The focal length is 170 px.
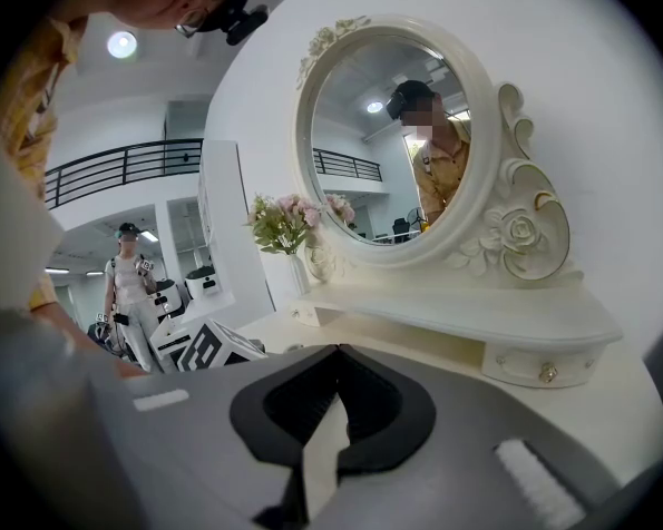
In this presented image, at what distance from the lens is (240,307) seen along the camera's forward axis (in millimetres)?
987

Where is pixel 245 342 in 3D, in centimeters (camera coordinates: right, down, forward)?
(-9.6, 8.6, 16.7)

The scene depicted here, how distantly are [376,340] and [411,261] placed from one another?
19.0 cm

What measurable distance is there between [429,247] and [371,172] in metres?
3.495

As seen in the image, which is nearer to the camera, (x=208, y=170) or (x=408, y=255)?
(x=408, y=255)

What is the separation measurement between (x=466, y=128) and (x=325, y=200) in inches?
15.12

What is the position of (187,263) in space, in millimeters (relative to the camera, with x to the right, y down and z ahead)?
(-3121, -36, 3032)

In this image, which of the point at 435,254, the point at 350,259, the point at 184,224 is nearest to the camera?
the point at 435,254

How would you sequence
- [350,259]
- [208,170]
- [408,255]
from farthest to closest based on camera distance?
[208,170] > [350,259] > [408,255]

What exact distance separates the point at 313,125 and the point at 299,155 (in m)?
0.108

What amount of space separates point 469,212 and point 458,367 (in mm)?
246

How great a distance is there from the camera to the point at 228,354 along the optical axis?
11.9cm

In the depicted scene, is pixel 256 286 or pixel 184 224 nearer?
pixel 256 286

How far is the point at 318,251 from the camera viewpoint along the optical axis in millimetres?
522

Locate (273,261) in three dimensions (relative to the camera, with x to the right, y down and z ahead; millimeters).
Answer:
(-324, -22, 913)

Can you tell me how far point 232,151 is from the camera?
3.120 ft

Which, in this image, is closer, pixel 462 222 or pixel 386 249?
pixel 462 222

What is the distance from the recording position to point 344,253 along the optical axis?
1.487 feet

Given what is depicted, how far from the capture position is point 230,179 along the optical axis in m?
0.952

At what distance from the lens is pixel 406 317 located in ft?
0.843

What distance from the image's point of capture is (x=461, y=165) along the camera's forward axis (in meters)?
0.212

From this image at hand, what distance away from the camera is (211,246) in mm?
1372

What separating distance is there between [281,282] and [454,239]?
2.754ft
